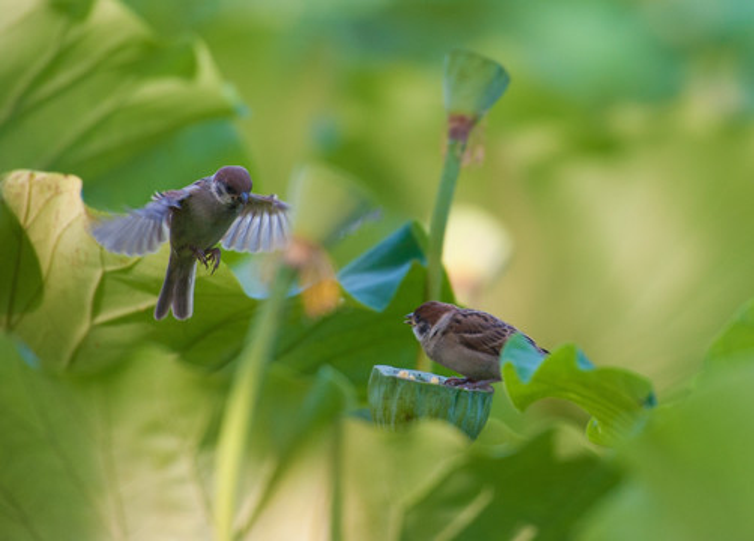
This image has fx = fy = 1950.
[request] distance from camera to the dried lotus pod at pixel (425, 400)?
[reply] 1.52 m
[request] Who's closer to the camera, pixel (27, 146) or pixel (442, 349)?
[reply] pixel (442, 349)
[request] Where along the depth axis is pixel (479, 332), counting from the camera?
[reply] 1.61 m
